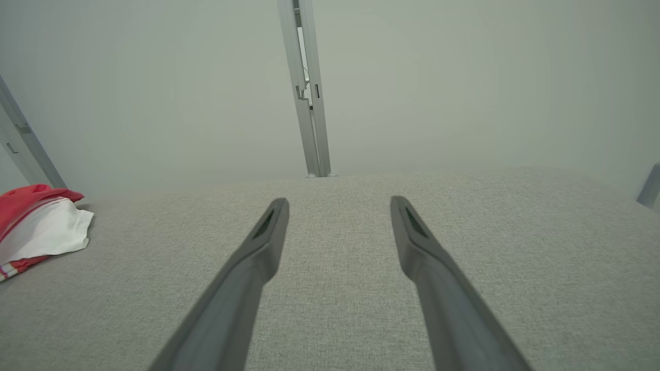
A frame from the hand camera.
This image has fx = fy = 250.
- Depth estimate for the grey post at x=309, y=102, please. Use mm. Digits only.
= 701
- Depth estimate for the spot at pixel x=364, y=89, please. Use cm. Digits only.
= 66.6
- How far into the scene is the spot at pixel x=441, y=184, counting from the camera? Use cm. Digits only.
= 40.4
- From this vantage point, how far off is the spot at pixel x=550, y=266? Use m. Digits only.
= 0.243
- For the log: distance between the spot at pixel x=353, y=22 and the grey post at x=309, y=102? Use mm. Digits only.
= 220
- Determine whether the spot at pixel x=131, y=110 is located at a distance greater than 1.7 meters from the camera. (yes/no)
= No.
